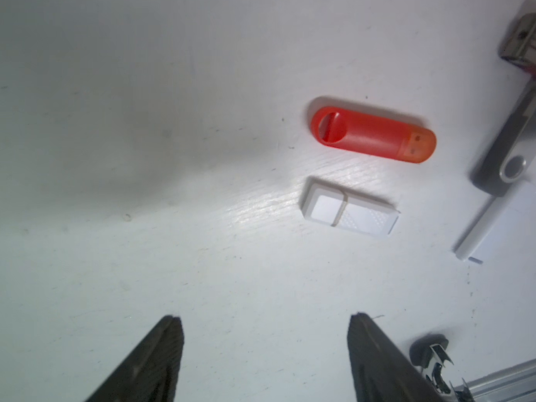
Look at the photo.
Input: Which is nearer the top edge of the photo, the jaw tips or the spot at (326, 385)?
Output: The jaw tips are closer to the top edge than the spot at (326, 385).
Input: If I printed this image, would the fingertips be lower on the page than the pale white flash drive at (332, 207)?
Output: Yes.
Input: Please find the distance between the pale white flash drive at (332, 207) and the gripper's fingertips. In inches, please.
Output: About 2.4 inches straight-line.
